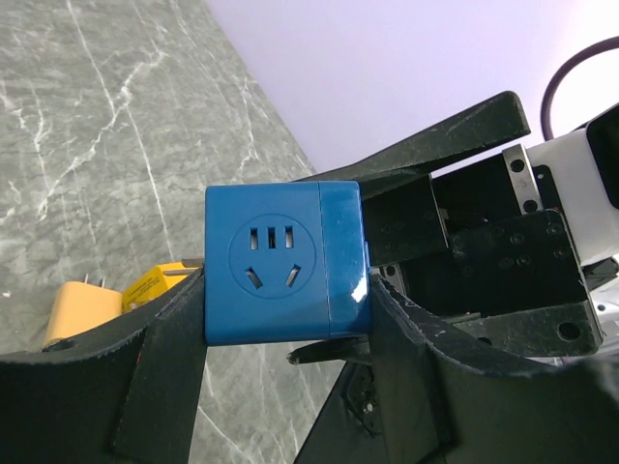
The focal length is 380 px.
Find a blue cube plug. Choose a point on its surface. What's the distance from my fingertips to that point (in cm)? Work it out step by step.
Where the fingertips would meet: pixel (293, 279), depth ≈ 14.9 cm
Blue cube plug: pixel (286, 265), depth ≈ 13.3 cm
Ahead = object depth - fingertip depth = 13.3 - 14.9 = -1.6 cm
Right of the fingertips ≈ -0.2 cm
Down from the fingertips ≈ -0.7 cm
Straight-line distance = √(ahead² + right² + down²) = √((-1.6)² + (-0.2)² + (-0.7)²) = 1.8 cm
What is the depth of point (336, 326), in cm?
12.8
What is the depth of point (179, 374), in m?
0.106
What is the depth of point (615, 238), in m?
0.163
